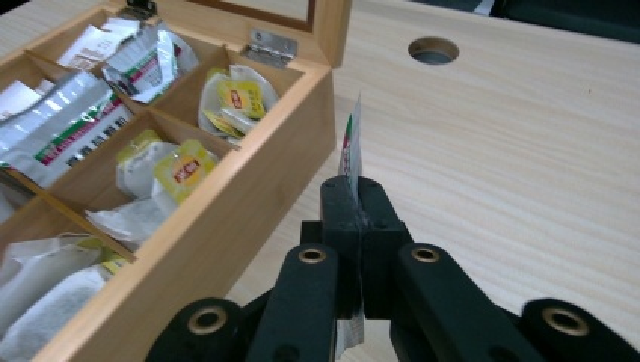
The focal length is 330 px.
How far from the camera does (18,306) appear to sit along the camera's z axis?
150 millimetres

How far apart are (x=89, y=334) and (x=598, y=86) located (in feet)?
1.275

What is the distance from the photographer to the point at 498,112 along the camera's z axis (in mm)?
272

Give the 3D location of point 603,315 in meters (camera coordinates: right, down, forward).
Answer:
(0.154, 0.073, 0.177)

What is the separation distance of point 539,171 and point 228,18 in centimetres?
24.7

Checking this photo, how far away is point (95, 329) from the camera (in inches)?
4.80

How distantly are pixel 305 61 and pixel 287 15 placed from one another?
32 mm

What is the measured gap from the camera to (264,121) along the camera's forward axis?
7.07 inches

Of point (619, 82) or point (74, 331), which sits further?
point (619, 82)

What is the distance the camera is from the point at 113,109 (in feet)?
0.659

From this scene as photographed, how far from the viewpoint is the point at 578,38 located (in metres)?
0.322

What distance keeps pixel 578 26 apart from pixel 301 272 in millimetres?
922

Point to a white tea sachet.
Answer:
(350, 151)

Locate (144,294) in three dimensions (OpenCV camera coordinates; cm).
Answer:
(-7.4, 4.8, 13.7)

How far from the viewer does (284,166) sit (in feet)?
0.658

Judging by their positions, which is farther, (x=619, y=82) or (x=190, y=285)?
(x=619, y=82)

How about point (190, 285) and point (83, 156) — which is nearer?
point (190, 285)

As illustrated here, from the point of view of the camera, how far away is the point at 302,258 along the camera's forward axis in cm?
7.0
